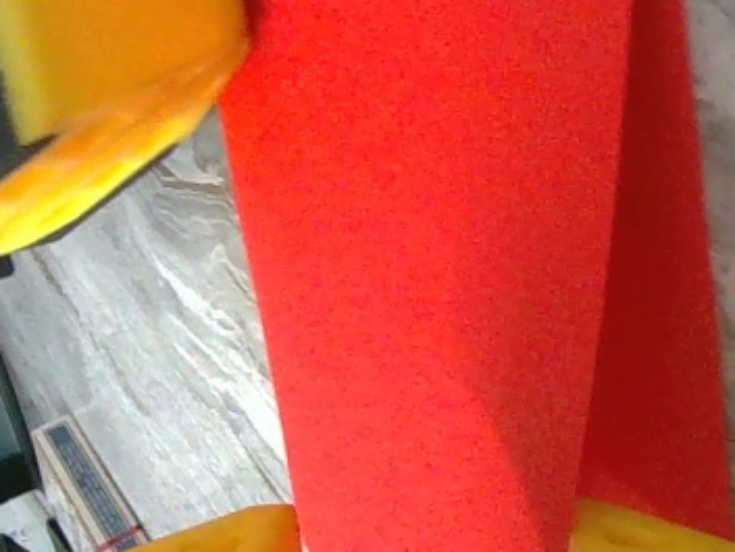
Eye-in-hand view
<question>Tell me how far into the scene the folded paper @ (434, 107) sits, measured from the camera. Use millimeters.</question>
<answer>104 millimeters</answer>
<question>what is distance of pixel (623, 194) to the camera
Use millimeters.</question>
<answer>85 millimeters</answer>
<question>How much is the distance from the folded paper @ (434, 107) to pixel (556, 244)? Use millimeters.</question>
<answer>24 millimeters</answer>
